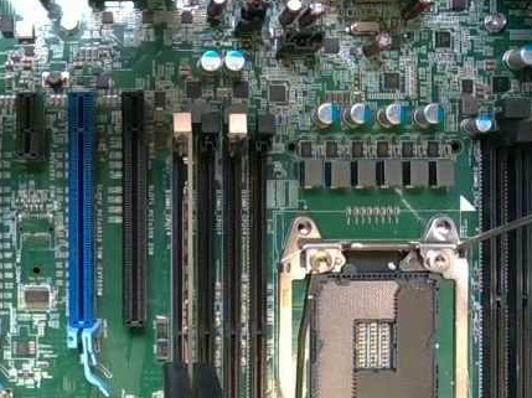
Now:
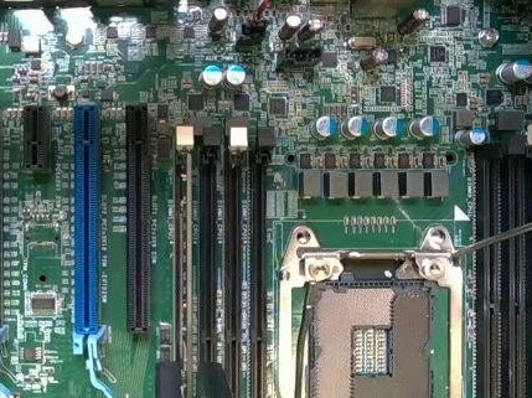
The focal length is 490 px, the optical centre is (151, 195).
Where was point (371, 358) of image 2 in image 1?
[374, 353]
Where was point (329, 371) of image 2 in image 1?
[331, 366]
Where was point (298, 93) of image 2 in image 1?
[299, 80]
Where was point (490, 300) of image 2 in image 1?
[497, 293]
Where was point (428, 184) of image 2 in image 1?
[433, 173]
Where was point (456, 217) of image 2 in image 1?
[462, 207]
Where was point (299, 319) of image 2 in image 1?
[300, 312]
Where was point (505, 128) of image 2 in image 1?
[512, 115]
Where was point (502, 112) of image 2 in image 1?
[509, 99]
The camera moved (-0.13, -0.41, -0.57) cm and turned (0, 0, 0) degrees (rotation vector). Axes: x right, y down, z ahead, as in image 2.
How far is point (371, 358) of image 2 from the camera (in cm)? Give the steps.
Match in image 1: (374, 353)
Lens distortion: small
Corrected for the turn = (374, 353) rotated by (0, 0, 0) degrees = (374, 353)
Disparity in y = 353 − 358 = -5 px, too small to triangulate
Estimated depth ≈ 19.9 cm
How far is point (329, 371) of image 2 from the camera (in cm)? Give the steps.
Match in image 1: (331, 366)
Lens distortion: small
Corrected for the turn = (331, 366) rotated by (0, 0, 0) degrees = (331, 366)
Disparity in y = 366 − 371 = -5 px, too small to triangulate
Estimated depth ≈ 19.9 cm
